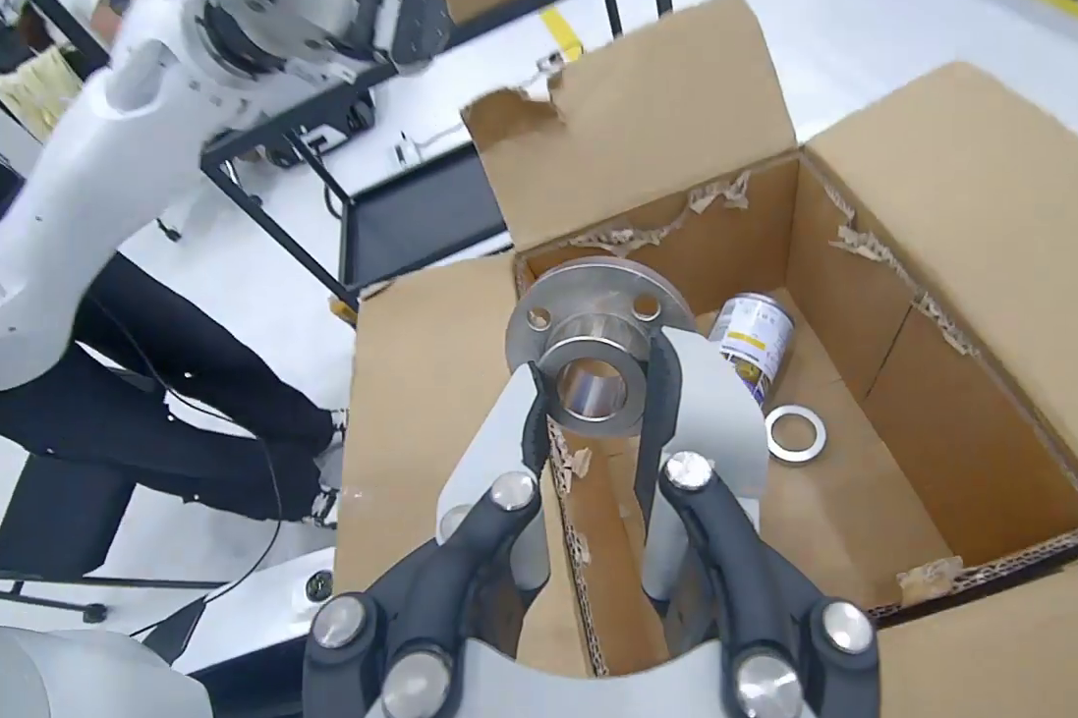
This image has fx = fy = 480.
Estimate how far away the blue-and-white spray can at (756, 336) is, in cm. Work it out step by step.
Physical span ≈ 7.3 cm
Endpoints: (728, 300), (780, 368)
Apparent span = √((780 - 728)² + (368 - 300)²) = 86 px
Depth = focal length · physical span / apparent span = 480 · 7.3 / 86 = 40.7 cm
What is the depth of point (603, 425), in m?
0.135
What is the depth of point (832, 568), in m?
0.336
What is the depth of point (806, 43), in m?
1.694
